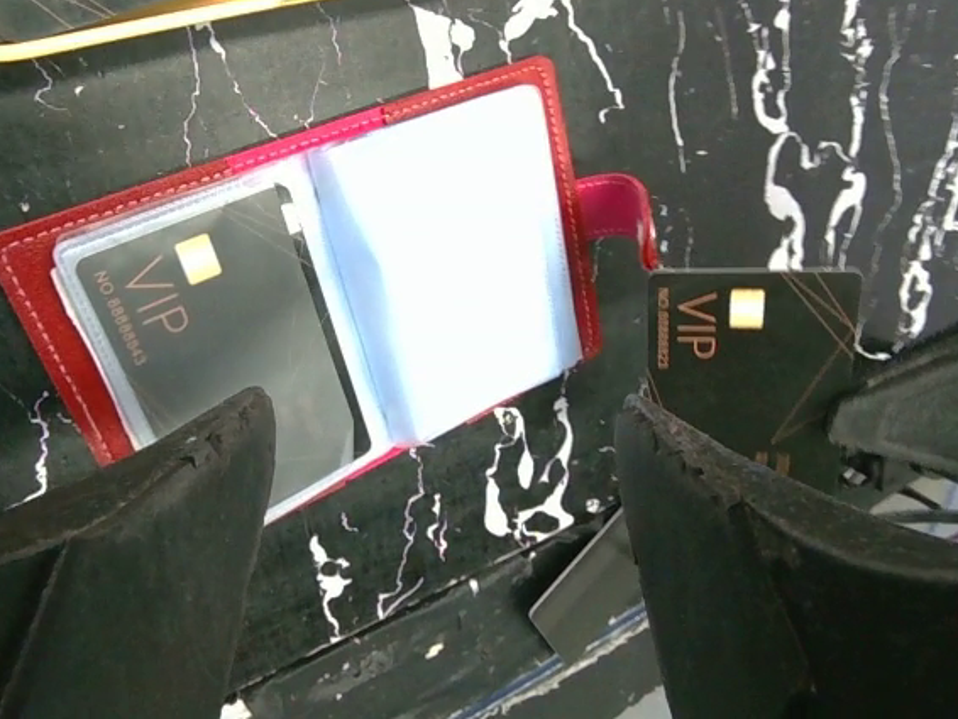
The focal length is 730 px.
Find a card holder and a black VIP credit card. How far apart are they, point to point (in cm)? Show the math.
Card holder: at (449, 215), depth: about 21.0 cm
Black VIP credit card: at (754, 329), depth: about 19.8 cm
Gap in the image plane: about 8.9 cm
Depth gap = 21.0 - 19.8 = 1.2 cm
Total distance = sqrt(gap in the image plane^2 + depth gap^2) = sqrt(8.9^2 + 1.2^2) = 9.0 cm
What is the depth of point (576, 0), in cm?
22.1
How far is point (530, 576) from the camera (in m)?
0.289
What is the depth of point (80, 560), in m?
0.072
